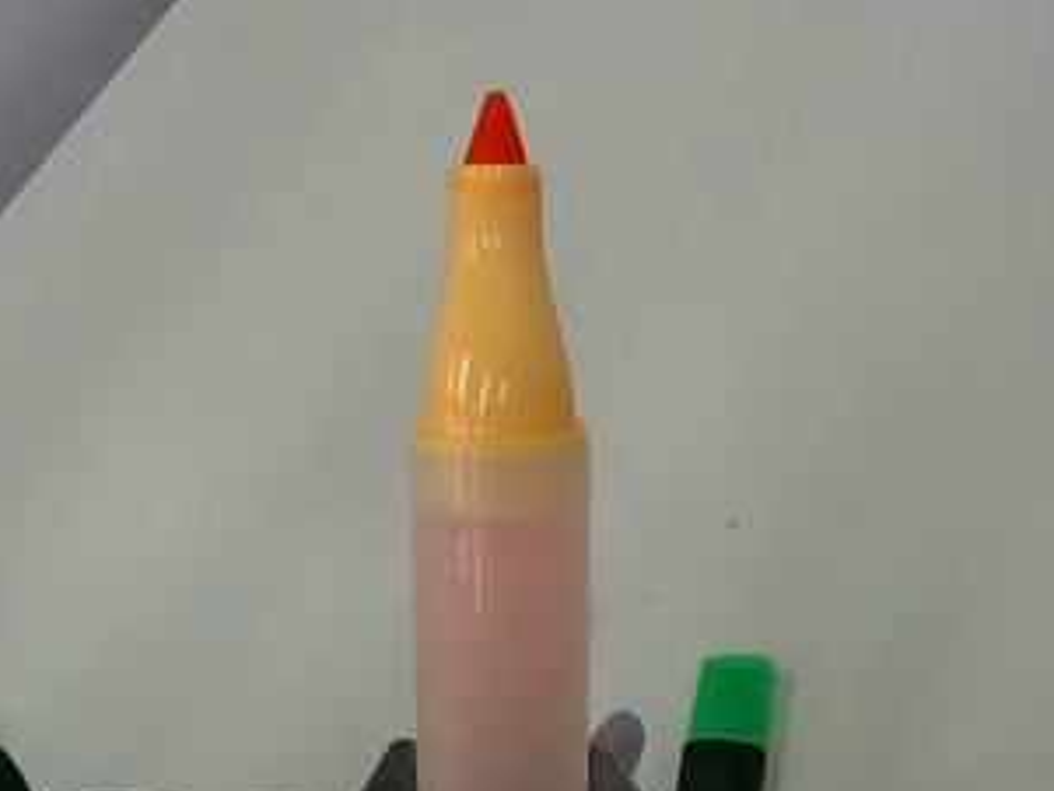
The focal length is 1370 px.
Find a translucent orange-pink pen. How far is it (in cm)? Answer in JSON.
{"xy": [502, 453], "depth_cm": 10.0}
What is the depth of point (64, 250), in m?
0.772
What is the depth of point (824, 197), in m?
0.577
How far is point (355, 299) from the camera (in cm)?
65.3
